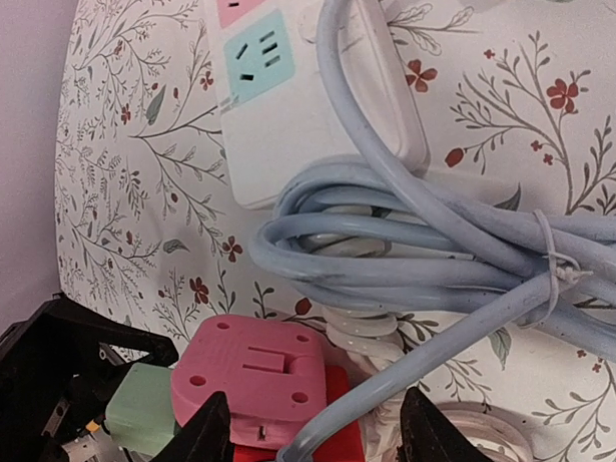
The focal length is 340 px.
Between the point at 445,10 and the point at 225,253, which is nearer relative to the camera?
the point at 445,10

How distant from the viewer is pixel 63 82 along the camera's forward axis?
35.3 centimetres

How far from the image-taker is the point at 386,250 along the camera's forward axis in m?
0.120

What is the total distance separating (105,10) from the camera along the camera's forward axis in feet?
0.897

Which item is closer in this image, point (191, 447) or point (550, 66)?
point (191, 447)

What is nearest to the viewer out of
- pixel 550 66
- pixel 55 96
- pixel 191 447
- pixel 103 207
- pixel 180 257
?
pixel 191 447

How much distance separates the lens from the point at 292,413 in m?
0.105

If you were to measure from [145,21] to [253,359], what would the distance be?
0.271 meters

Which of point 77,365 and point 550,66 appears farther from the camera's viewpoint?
point 77,365

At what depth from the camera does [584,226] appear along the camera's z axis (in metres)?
0.076

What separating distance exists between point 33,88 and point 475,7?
1.759 ft

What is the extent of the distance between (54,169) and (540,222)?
1.848 feet

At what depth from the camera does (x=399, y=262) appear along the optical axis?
9.4 cm

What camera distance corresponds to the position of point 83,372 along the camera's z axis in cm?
16.0

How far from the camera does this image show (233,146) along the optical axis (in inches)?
5.49

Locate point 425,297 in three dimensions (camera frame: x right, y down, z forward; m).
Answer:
(0.034, 0.019, 0.095)

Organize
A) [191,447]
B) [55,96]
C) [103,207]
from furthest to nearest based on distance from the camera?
[55,96]
[103,207]
[191,447]

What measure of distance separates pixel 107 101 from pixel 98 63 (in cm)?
6.0

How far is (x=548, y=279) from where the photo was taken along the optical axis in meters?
0.072

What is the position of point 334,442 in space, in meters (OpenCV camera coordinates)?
(0.009, 0.077, 0.108)

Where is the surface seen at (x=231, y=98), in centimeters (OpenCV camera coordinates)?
(-3.3, -5.7, 13.8)

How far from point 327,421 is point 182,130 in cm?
19.1

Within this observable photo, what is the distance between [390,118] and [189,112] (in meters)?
0.146
